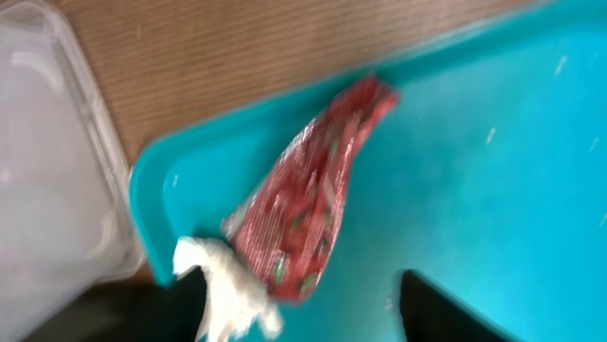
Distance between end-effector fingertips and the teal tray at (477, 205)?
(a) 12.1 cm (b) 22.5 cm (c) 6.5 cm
a
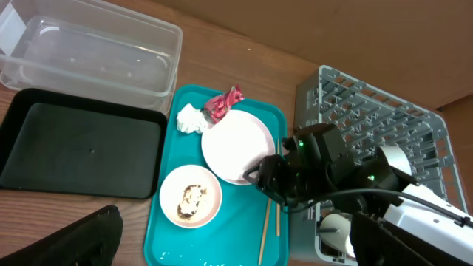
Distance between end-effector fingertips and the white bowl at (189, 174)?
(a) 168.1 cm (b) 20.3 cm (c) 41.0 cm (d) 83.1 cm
c
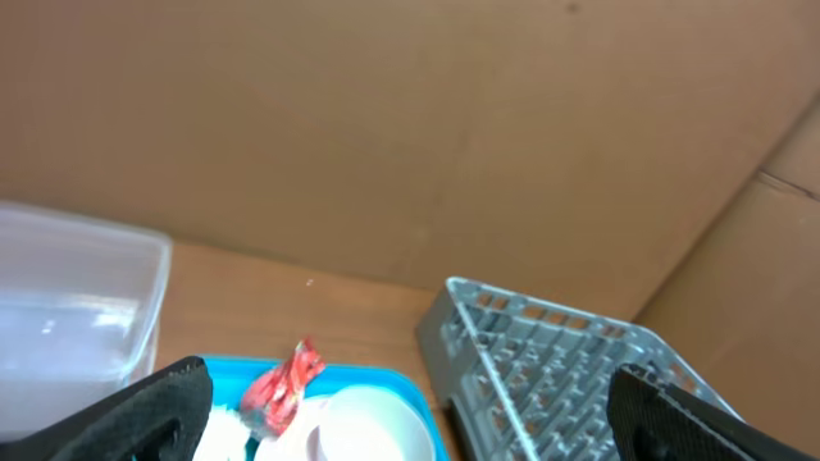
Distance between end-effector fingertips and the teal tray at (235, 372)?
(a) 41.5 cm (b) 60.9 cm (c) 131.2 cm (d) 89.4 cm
a
